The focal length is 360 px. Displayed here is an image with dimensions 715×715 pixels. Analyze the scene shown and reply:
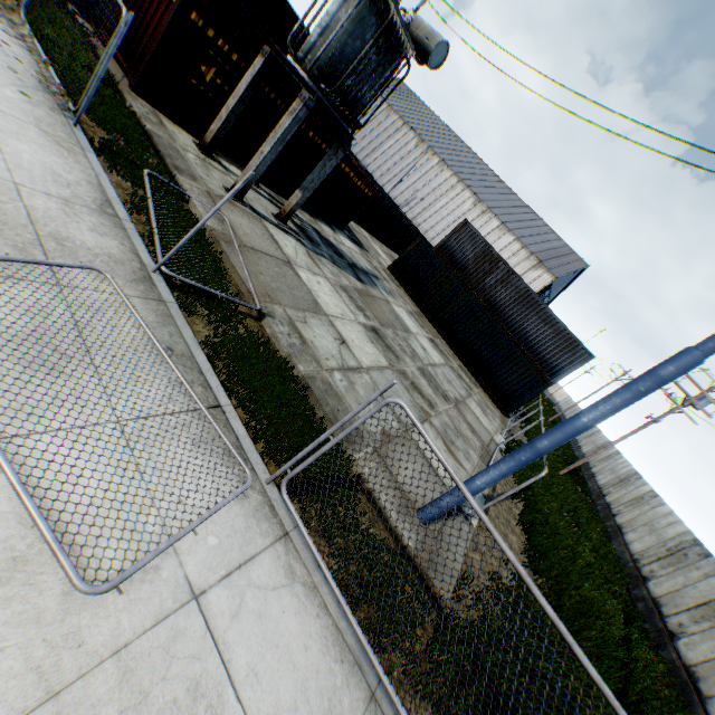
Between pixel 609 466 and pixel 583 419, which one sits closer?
pixel 583 419

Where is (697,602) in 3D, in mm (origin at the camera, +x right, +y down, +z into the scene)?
(12712, 9164, 13359)

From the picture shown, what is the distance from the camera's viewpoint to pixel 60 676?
2.32 metres

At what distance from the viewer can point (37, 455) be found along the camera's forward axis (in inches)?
118

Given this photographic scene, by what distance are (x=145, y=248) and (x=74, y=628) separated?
17.2 feet

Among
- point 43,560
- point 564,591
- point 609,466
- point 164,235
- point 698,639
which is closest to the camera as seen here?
point 43,560

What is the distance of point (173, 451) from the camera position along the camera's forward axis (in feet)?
12.9

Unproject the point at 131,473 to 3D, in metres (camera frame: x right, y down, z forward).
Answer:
(-2.19, 1.12, 3.46)

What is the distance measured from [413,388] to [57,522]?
9947 millimetres

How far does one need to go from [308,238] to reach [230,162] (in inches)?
147

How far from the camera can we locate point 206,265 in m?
7.04

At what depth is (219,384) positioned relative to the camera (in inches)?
202

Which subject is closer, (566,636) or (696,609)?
(566,636)

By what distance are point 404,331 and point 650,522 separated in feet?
57.8

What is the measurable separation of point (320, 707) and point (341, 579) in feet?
4.23

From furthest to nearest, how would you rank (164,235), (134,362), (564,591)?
1. (564,591)
2. (164,235)
3. (134,362)

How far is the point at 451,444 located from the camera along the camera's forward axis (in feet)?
36.1

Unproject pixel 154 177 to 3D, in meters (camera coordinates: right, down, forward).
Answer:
(-4.46, -3.97, 7.86)

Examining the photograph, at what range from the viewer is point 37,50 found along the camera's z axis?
23.9ft

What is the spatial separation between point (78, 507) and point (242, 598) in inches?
67.0

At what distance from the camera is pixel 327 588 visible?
427 cm

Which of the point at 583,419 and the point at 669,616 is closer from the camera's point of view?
the point at 583,419

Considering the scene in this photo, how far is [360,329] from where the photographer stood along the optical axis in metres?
11.6
